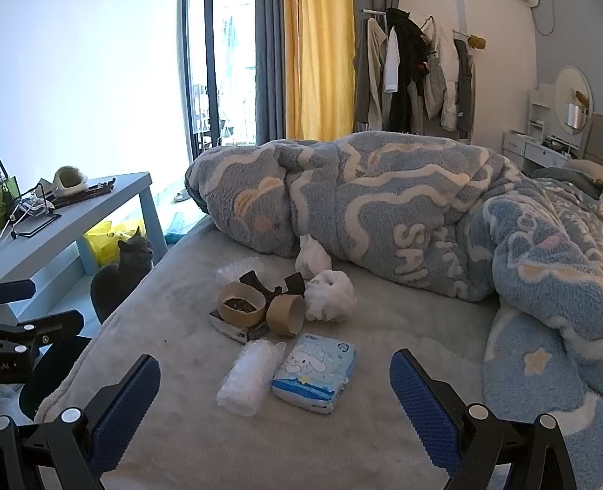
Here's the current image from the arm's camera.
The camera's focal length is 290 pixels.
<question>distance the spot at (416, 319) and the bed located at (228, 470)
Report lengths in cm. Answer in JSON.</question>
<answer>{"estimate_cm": 26.9}</answer>
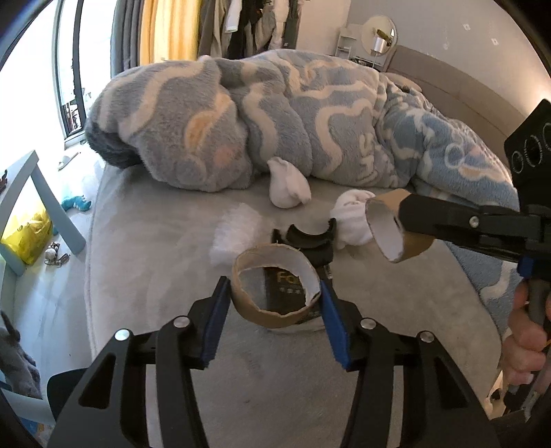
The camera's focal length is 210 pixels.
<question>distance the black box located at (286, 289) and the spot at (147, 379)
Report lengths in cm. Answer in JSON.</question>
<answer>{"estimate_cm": 12.3}</answer>
